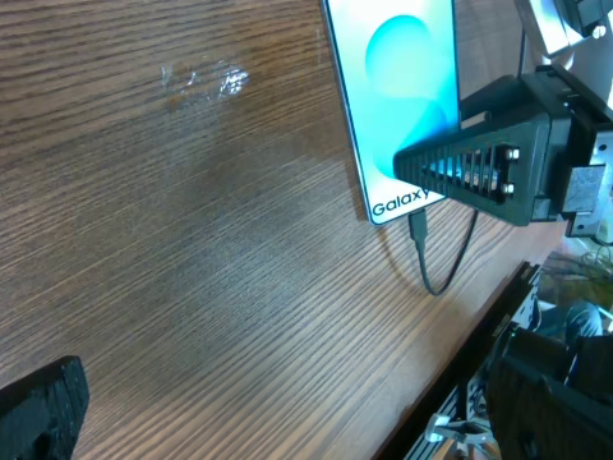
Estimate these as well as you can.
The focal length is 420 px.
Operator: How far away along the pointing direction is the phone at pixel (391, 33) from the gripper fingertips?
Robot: about 6.5 inches
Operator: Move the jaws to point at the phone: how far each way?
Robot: 2.0 inches to the right; 2.8 inches up
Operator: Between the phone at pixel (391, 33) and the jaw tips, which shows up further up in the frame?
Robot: the phone at pixel (391, 33)
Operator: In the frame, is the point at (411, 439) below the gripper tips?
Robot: yes
